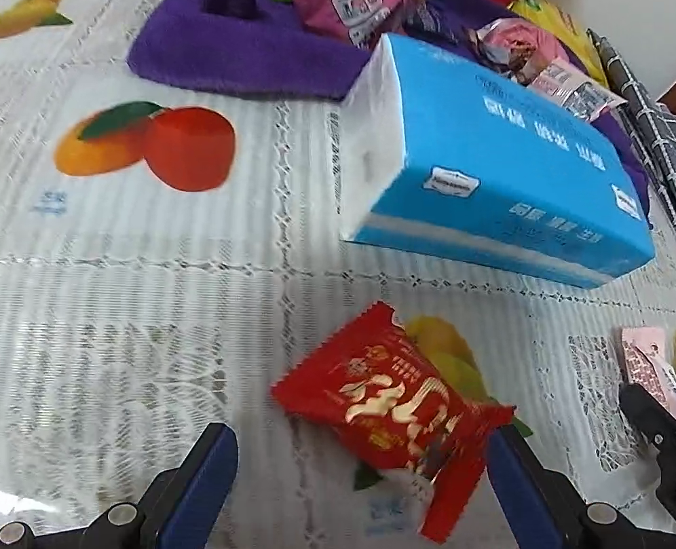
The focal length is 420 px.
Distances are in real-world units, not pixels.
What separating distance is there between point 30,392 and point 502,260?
0.200 metres

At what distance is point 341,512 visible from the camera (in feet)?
0.382

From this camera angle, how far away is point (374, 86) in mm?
164

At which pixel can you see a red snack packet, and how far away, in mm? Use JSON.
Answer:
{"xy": [398, 404], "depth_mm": 119}

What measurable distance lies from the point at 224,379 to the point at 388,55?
0.462ft

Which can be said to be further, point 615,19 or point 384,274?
point 615,19

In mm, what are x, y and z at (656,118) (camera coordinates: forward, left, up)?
(345, -352, 190)

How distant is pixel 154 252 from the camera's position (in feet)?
0.467

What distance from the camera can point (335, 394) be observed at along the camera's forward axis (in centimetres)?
12.5

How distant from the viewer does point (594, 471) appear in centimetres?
15.6

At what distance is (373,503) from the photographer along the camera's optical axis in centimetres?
12.1

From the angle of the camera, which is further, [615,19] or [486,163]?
[615,19]

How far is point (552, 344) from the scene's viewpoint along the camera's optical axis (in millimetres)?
187

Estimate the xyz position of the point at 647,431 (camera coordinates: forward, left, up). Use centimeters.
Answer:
(16.1, -16.0, -7.7)

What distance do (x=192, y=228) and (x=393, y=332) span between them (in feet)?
0.278

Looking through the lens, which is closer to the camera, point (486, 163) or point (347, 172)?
point (486, 163)

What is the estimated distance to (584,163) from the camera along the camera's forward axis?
0.166 meters

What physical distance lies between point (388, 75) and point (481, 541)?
0.182m

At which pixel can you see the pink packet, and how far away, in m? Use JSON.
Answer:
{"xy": [646, 363], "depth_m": 0.196}
